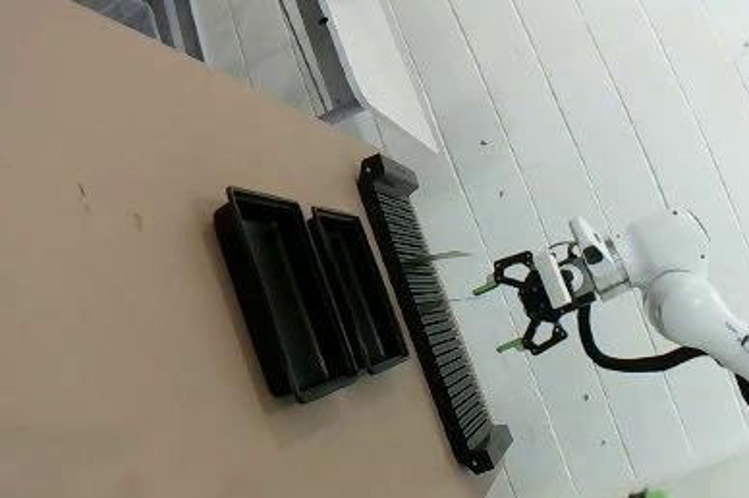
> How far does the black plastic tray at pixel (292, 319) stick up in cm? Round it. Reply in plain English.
The black plastic tray at pixel (292, 319) rises 3 centimetres from the work surface.
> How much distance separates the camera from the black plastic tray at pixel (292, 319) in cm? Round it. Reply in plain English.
The distance between the lens and the black plastic tray at pixel (292, 319) is 64 centimetres.
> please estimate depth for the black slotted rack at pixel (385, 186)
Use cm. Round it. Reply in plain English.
The black slotted rack at pixel (385, 186) appears at a camera distance of 102 centimetres.
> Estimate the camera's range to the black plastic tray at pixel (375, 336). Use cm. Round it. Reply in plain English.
The black plastic tray at pixel (375, 336) lies at roughly 80 centimetres from the camera.
